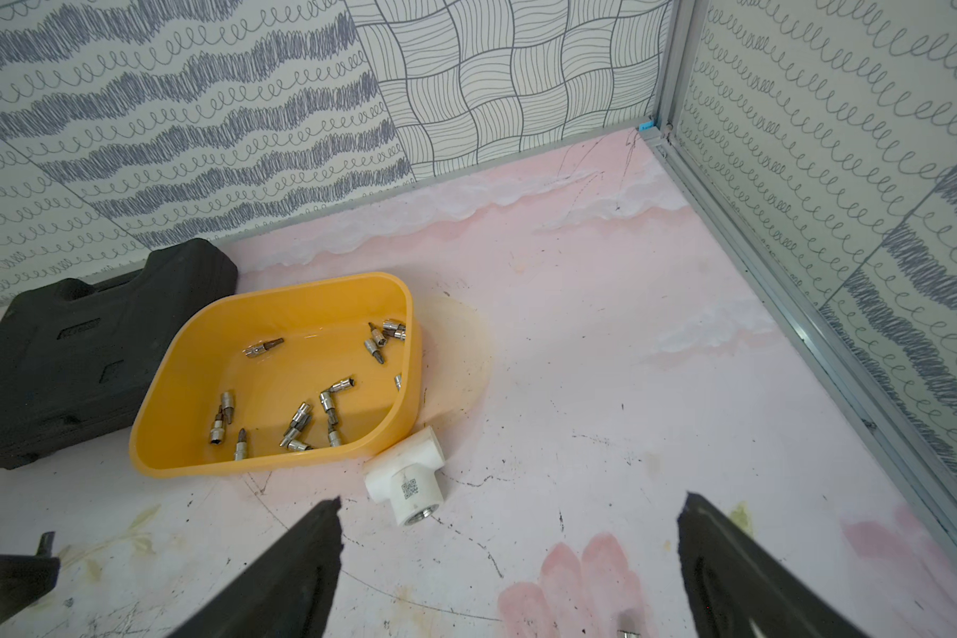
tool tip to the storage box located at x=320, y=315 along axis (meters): 0.29
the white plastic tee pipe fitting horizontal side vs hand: left
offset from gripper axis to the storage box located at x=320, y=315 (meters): 0.21 left, 0.09 down
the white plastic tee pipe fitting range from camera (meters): 0.28
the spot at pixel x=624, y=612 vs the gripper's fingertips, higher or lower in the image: lower
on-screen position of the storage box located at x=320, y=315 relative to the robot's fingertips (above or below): above
